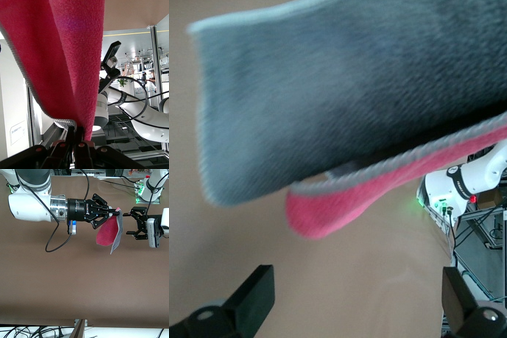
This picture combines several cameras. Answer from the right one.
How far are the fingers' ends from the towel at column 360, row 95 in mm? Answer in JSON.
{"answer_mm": 99}
